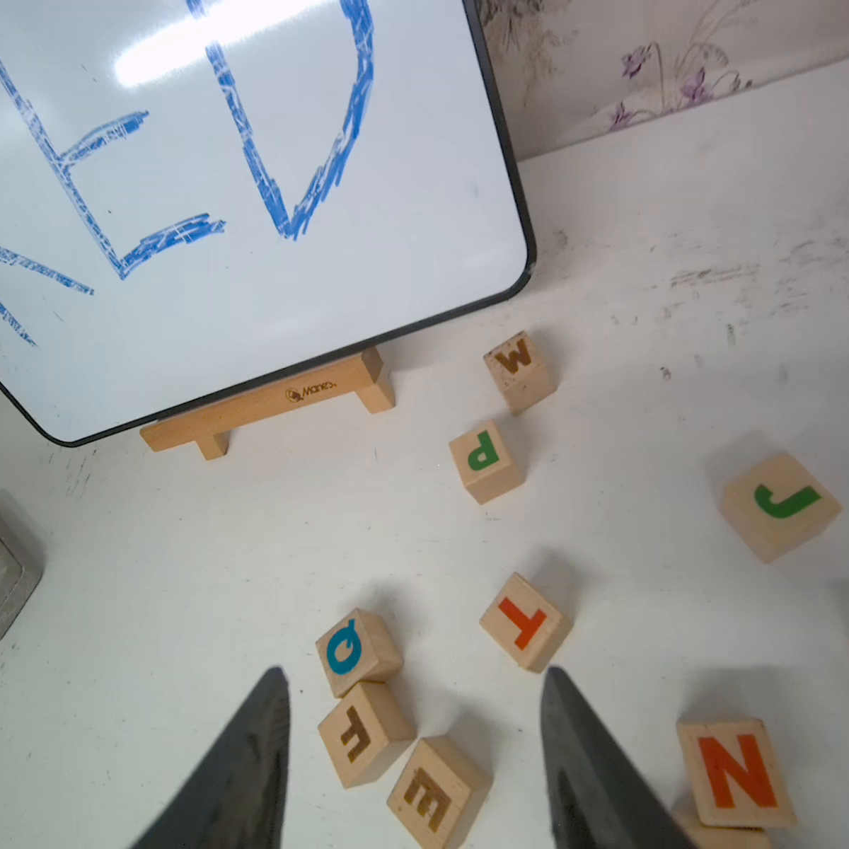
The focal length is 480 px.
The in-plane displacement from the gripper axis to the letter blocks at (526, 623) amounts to 49 mm to the right and 85 mm down.
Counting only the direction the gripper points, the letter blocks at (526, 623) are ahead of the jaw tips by 93 mm.
